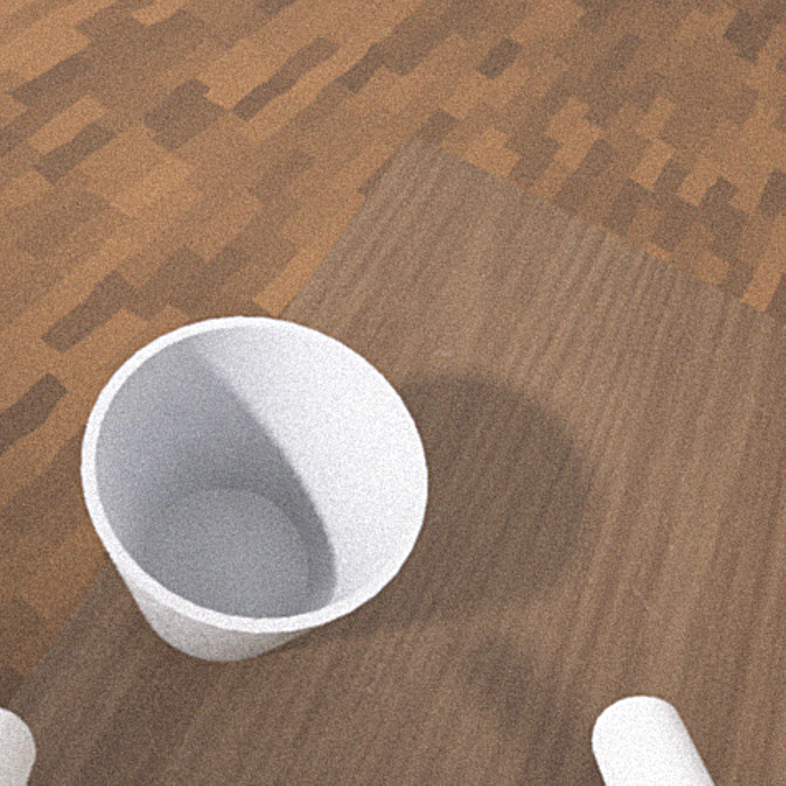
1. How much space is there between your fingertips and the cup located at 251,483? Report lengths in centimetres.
15.9 centimetres
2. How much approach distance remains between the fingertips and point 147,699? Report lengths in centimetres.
9.2 centimetres
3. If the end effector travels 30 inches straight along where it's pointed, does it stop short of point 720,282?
No
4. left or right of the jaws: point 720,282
Right
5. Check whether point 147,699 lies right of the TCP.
No
